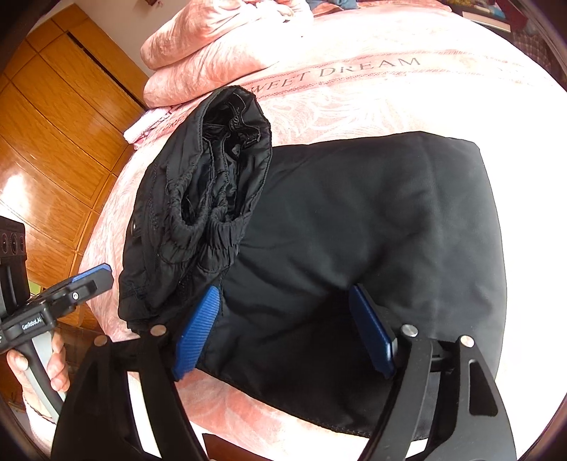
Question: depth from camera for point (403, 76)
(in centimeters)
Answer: 23.4 cm.

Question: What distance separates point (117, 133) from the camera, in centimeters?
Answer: 143.4 cm.

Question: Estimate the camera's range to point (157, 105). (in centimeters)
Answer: 68.4 cm.

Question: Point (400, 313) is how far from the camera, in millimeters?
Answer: 95 mm.

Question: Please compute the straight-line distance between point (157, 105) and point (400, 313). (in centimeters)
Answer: 102.4 cm.

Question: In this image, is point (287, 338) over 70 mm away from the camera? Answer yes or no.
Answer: Yes.

